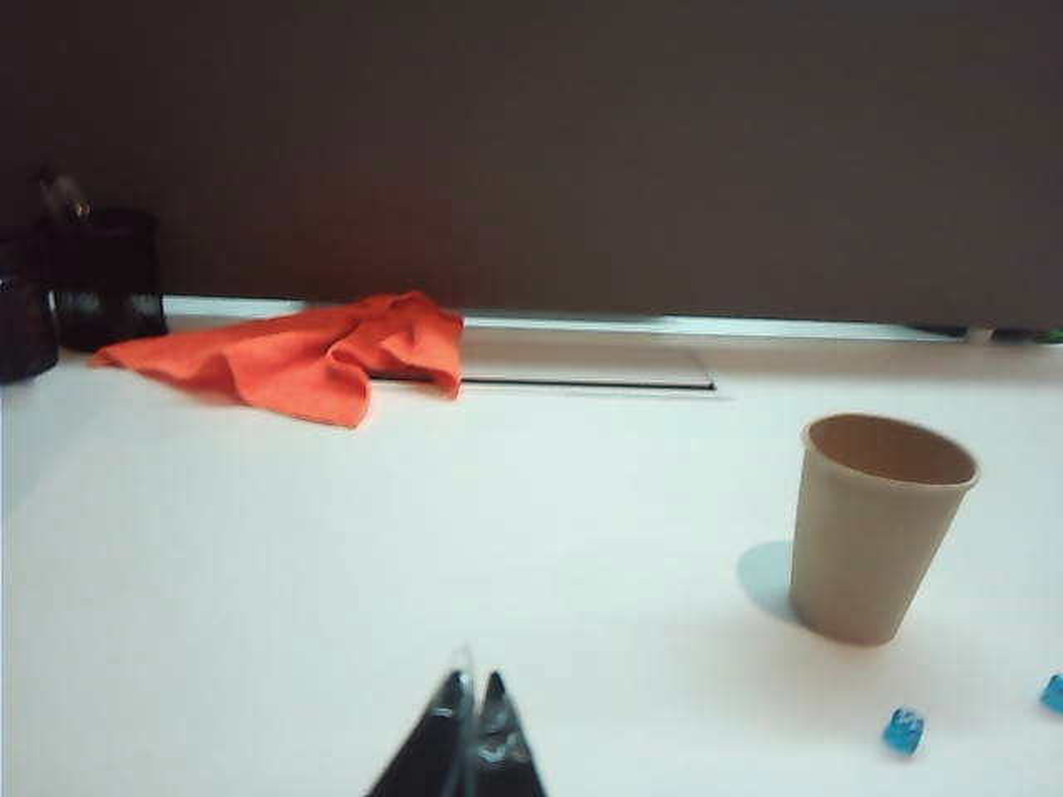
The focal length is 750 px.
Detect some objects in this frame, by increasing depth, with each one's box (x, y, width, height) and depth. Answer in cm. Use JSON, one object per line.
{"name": "small blue cube", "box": [884, 707, 41, 48], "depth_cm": 30.4}
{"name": "brown paper cup", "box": [791, 413, 187, 233], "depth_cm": 32.0}
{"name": "black cup", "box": [0, 231, 58, 153], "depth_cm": 55.1}
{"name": "orange cloth", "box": [91, 292, 372, 135], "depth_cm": 58.5}
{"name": "black cup", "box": [42, 209, 126, 143], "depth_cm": 59.4}

